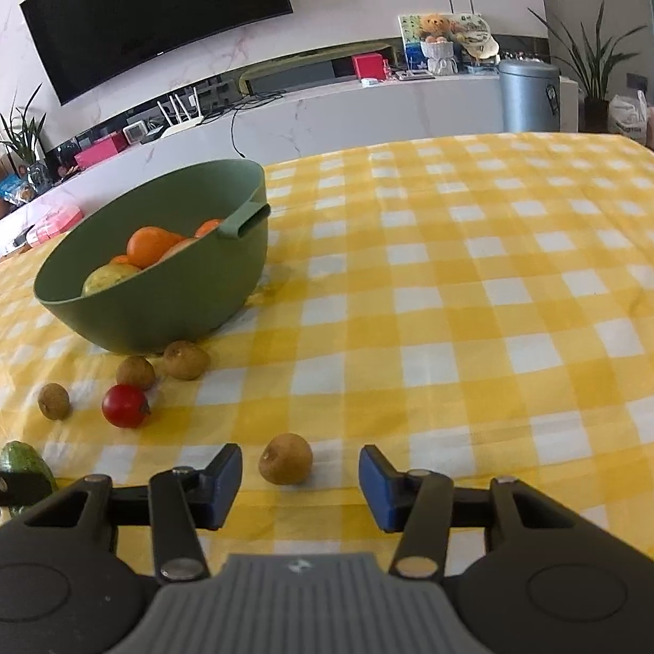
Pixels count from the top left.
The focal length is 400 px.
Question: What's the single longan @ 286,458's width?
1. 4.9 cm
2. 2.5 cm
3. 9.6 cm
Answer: 2

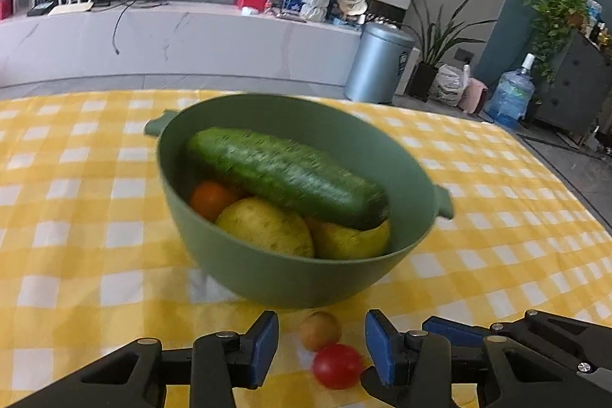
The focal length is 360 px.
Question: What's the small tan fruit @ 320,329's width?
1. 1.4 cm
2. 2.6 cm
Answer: 2

